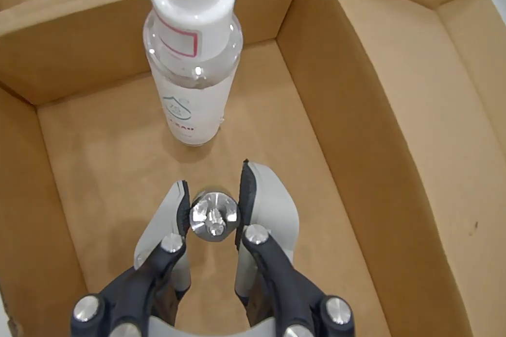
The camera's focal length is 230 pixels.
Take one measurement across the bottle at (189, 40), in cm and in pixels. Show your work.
Physical size ≈ 3.9 cm
Endpoints: (143, 40), (243, 40)
Apparent size = 243 - 143 = 100 px
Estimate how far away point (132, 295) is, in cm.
6.8
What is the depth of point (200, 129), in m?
0.14
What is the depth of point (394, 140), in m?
0.13
